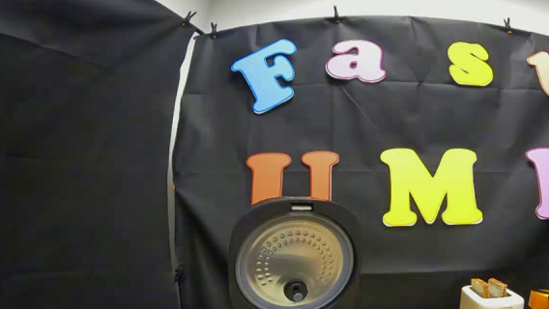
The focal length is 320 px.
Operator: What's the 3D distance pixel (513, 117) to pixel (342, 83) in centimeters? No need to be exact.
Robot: About 68 cm
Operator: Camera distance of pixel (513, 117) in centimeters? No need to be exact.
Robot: About 93 cm
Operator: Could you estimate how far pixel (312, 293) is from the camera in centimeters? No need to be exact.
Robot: About 48 cm
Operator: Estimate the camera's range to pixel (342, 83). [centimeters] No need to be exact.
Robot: About 115 cm
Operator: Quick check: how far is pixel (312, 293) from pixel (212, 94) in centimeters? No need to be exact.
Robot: About 102 cm
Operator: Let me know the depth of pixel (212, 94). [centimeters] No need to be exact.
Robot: About 126 cm
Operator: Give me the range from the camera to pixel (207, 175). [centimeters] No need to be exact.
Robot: About 114 cm
